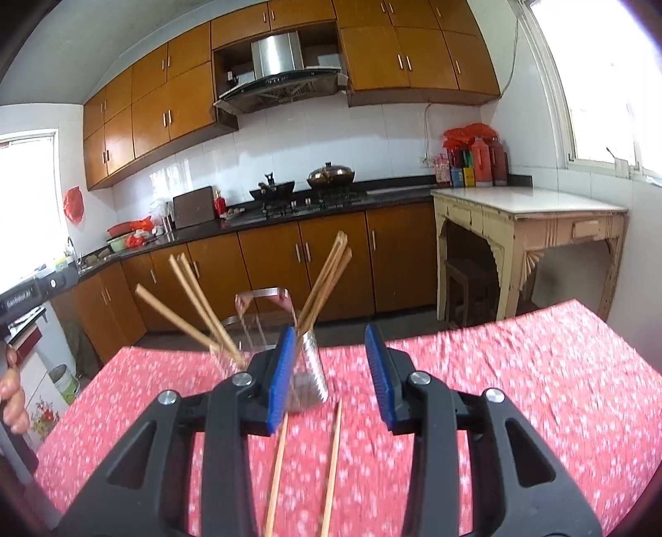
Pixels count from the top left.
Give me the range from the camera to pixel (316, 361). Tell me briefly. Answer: From where the picture was taken, pixel (316, 361) is about 32 centimeters away.
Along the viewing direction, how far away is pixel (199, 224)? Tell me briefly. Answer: Pixel (199, 224) has a depth from the camera of 182 centimeters.
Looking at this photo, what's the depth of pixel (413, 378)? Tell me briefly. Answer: Pixel (413, 378) has a depth from the camera of 8 centimeters.
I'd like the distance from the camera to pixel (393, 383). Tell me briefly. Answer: The distance from the camera to pixel (393, 383) is 8 centimeters.
